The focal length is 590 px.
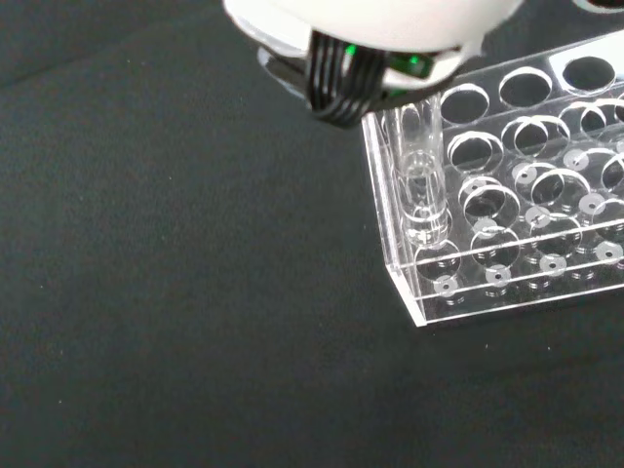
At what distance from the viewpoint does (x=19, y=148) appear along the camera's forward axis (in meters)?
0.419

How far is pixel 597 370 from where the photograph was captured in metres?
0.256

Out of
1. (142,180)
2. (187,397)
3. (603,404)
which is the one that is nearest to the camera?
(603,404)

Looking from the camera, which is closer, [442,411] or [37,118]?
[442,411]

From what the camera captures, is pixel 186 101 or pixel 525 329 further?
pixel 186 101

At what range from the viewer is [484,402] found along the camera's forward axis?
0.865 ft

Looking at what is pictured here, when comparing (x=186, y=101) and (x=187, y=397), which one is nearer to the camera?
(x=187, y=397)

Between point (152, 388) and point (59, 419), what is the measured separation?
2.16 inches

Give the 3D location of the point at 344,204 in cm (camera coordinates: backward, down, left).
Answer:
(-32.5, -1.7, -1.6)

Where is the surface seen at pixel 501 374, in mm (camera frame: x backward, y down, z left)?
(-266, 62, -83)

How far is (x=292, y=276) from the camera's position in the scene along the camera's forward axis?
12.44 inches

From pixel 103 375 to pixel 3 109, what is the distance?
235 millimetres

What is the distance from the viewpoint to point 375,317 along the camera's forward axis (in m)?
0.294

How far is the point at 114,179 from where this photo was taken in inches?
15.01

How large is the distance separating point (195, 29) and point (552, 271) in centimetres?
28.7

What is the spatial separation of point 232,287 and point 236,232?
0.108 ft

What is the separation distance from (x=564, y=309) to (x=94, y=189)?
0.931 feet

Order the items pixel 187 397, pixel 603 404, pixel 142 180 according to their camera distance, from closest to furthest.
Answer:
pixel 603 404 < pixel 187 397 < pixel 142 180

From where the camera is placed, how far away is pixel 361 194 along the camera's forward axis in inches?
12.79

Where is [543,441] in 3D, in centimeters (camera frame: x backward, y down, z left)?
(-25.1, 8.6, -9.5)

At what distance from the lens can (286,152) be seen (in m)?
0.351

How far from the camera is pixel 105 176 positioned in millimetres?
384

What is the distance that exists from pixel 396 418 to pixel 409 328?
0.139 feet
